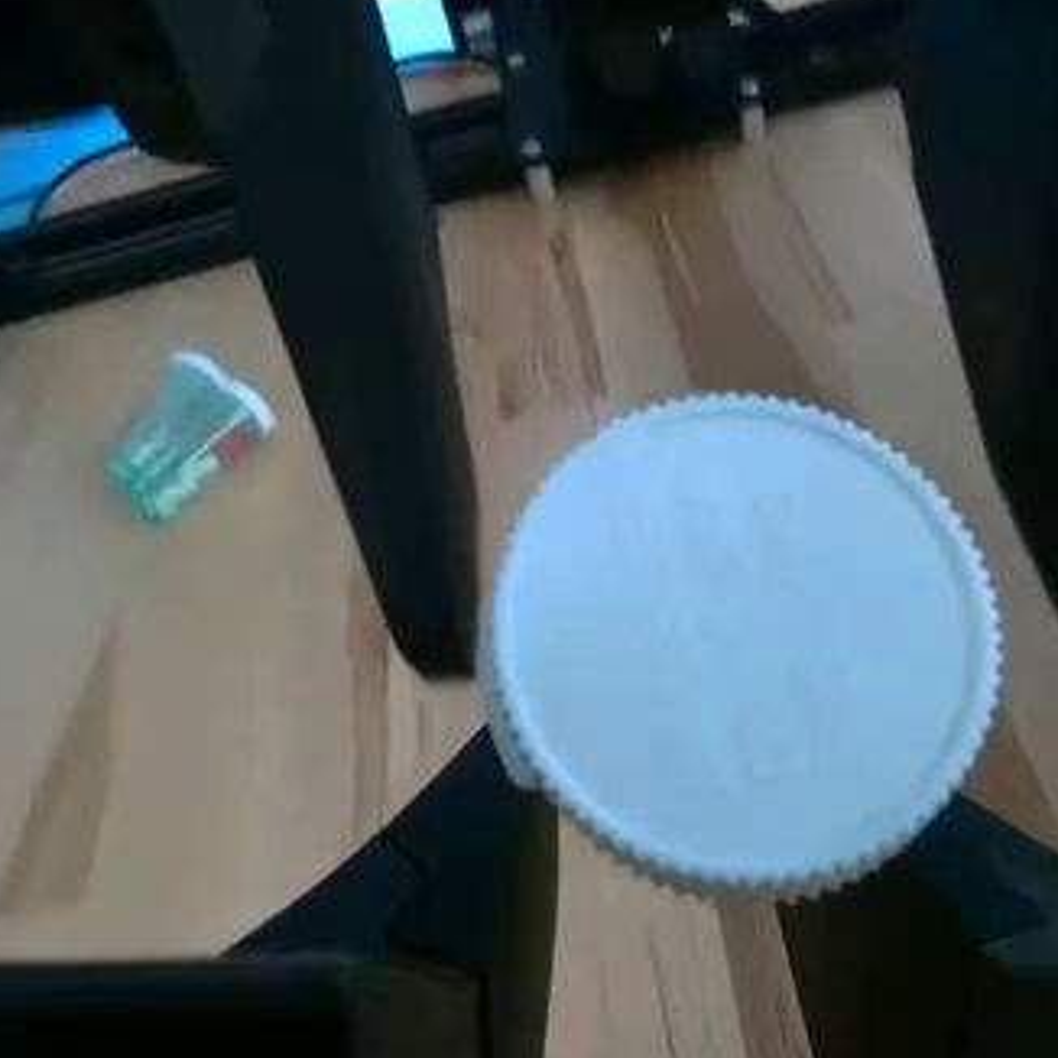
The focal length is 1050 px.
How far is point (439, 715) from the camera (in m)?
0.324
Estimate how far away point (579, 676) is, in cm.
6.6
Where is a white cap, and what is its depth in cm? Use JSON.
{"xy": [744, 627], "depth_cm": 6.7}
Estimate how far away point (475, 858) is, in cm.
7.0
